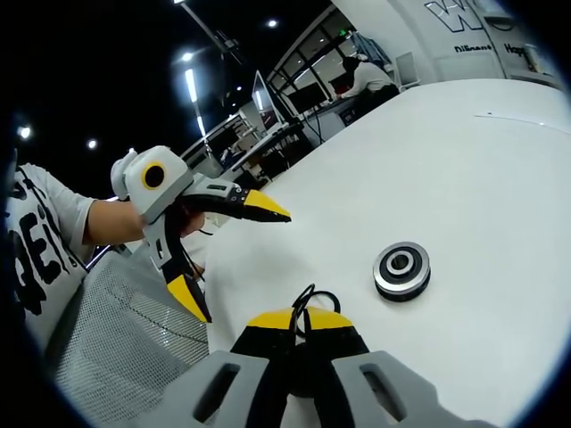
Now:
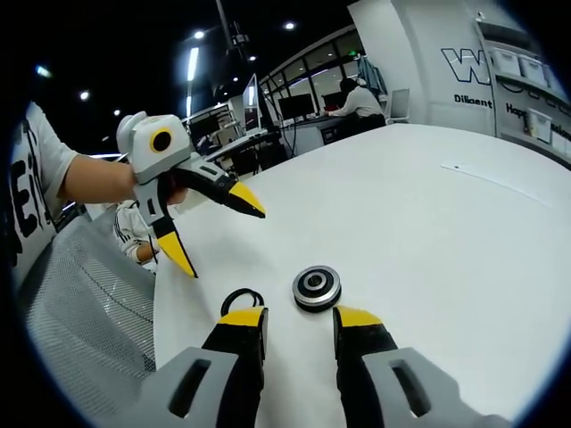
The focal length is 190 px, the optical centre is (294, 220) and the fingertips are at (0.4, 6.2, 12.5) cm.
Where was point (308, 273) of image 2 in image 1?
[389, 254]
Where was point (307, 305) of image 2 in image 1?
[394, 294]
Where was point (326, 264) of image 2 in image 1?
[405, 240]
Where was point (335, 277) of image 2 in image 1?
[422, 254]
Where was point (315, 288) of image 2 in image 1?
[402, 271]
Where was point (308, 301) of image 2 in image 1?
[395, 289]
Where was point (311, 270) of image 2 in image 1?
[392, 250]
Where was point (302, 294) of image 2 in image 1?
[387, 281]
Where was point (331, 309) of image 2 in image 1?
[421, 295]
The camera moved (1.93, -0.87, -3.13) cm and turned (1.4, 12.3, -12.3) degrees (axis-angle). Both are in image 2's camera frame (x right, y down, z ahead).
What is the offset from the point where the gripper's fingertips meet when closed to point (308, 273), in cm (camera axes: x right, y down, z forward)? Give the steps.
In image 1: (389, 254)
Lens distortion: too large to triangulate
Depth by eye ≈ 16.4 cm
Right of the camera ≈ 1.3 cm
Down from the camera ≈ 4.7 cm
Offset = (right, down, depth) - fingertips = (1.3, 4.7, 16.4) - (0.4, 6.2, 12.5) = (0.9, -1.5, 3.9) cm
Between the fingers? no
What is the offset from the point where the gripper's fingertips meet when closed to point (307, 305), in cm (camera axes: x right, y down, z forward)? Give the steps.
In image 1: (394, 294)
Lens distortion: too large to triangulate
Depth by eye ≈ 14.2 cm
Right of the camera ≈ 1.1 cm
Down from the camera ≈ 6.9 cm
Offset = (right, down, depth) - fingertips = (1.1, 6.9, 14.2) - (0.4, 6.2, 12.5) = (0.7, 0.7, 1.7) cm
Between the fingers? no
